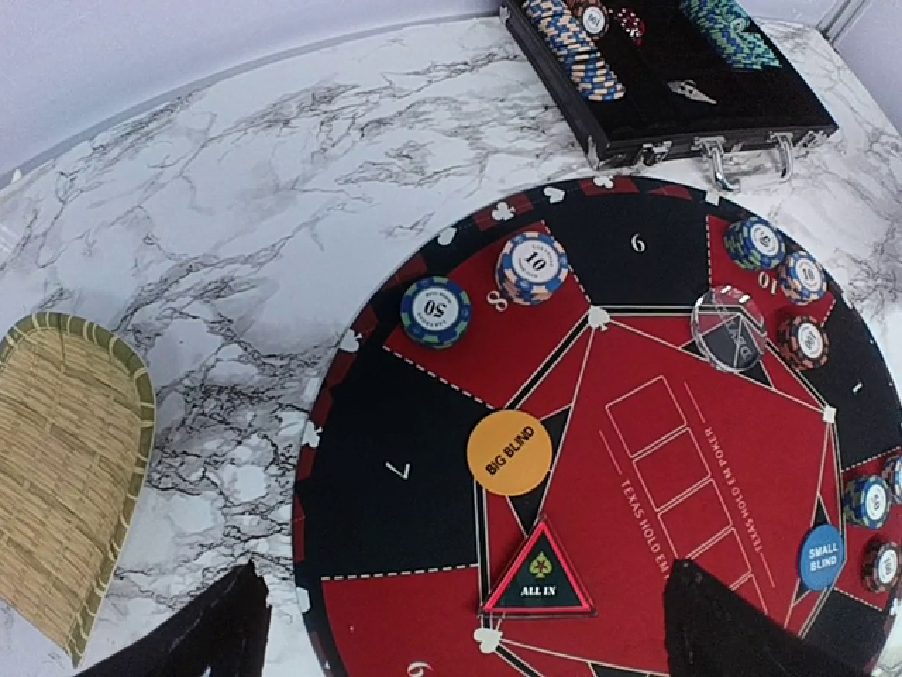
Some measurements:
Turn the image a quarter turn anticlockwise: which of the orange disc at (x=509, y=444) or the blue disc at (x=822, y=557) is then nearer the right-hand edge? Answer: the blue disc
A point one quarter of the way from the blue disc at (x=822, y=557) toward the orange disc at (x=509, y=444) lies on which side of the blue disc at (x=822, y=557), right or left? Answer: left
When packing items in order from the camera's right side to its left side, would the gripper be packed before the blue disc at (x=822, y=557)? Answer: no
